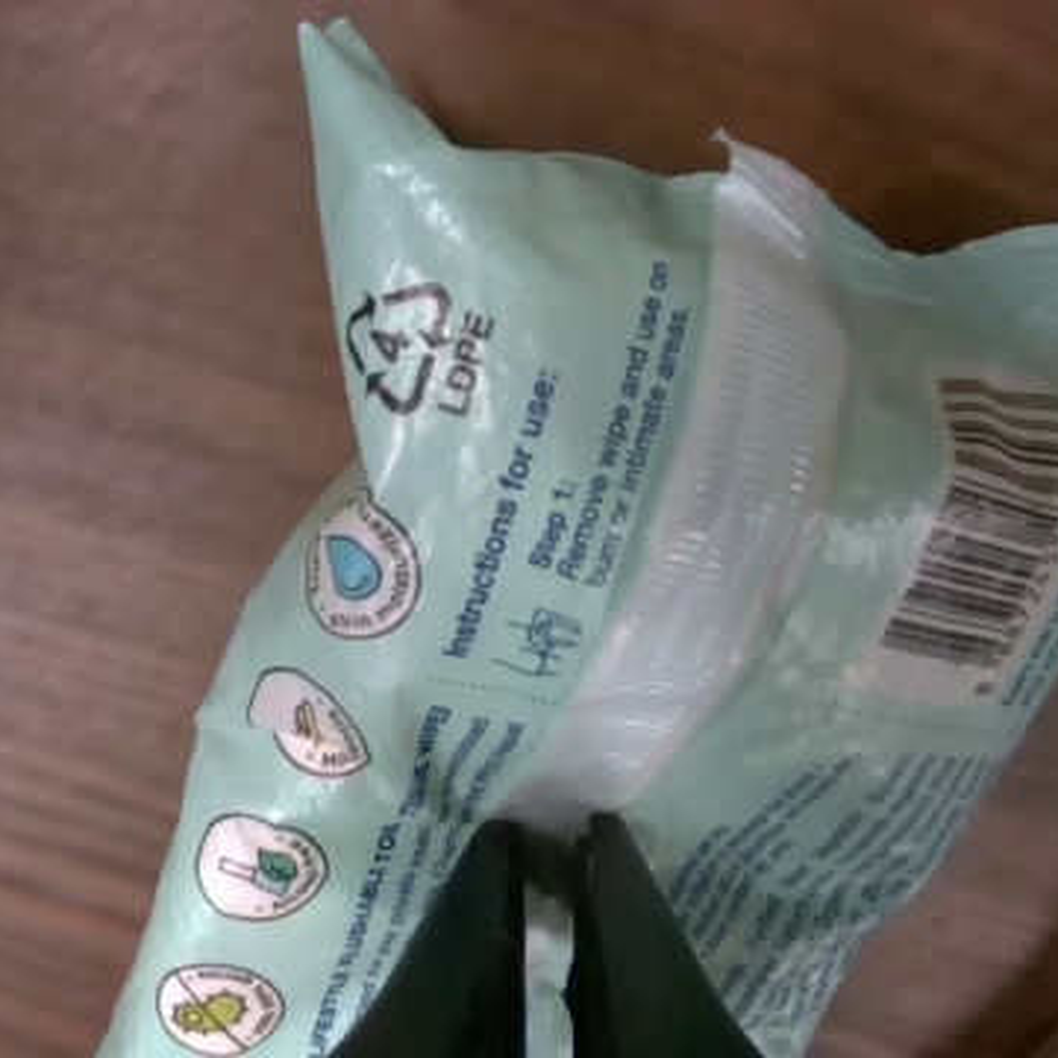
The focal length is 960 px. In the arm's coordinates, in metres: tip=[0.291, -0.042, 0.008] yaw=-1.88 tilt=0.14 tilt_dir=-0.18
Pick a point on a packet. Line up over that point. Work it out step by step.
Packet: pixel (683, 589)
Where the gripper would land: (552, 755)
Offset right in the picture: about 0.012 m
Offset up in the picture: about 0.032 m
Picture right, in the arm's axes = (cos(yaw), sin(yaw)) = (cos(-1.88), sin(-1.88)) = (-0.304, -0.953)
Picture up, in the arm's axes = (-sin(yaw), cos(yaw)) = (0.953, -0.304)
Move = offset right * picture right + offset up * picture up = 0.012 * (-0.304, -0.953) + 0.032 * (0.953, -0.304) = (0.027, -0.021) m
Target = tip + move = (0.291, -0.042) + (0.027, -0.021) = (0.318, -0.063) m
Distance to move = sqrt(0.027^2 + (-0.021)^2) = 0.034 m
Already lined up (within 0.02 m)? 0.034 >= 0.02, so no
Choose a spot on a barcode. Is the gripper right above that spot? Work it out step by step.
Barcode: pixel (1021, 430)
Where the gripper would land: (552, 755)
Offset right in the picture: about 0.040 m
Offset up in the picture: about 0.045 m
Picture right, in the arm's axes = (cos(yaw), sin(yaw)) = (cos(-1.88), sin(-1.88)) = (-0.304, -0.953)
Picture up, in the arm's axes = (-sin(yaw), cos(yaw)) = (0.953, -0.304)
Move = offset right * picture right + offset up * picture up = 0.040 * (-0.304, -0.953) + 0.045 * (0.953, -0.304) = (0.031, -0.052) m
Target = tip + move = (0.291, -0.042) + (0.031, -0.052) = (0.322, -0.094) m
Distance to move = sqrt(0.031^2 + (-0.052)^2) = 0.061 m
Lined up (within 0.02 m)? 0.061 >= 0.02, so no
